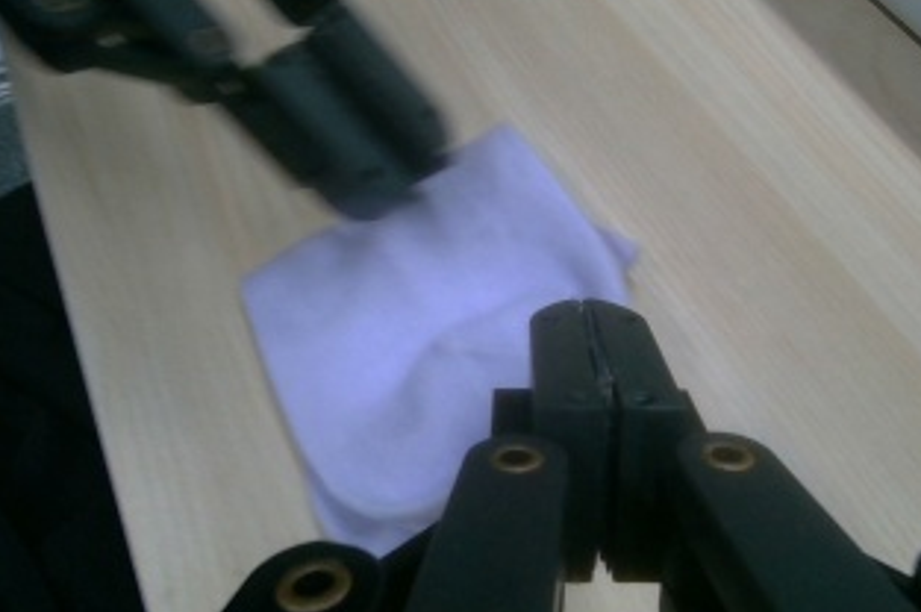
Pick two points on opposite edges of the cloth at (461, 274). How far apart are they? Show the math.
Real size ≈ 9.8 cm
Opposite edges: (298, 443), (554, 179)
Size in the image = √((554 - 298)² + (443 - 179)²) = 368 px
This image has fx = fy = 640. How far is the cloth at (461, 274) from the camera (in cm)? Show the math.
Depth = focal length · real size / size in the image = 640 · 9.8 / 368 = 17.0 cm
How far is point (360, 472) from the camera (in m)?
0.154
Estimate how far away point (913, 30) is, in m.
0.201
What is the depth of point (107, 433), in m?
0.164
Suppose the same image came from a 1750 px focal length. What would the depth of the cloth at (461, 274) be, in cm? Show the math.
Depth = focal length · real size / size in the image = 1750 · 9.8 / 368 = 46.6 cm
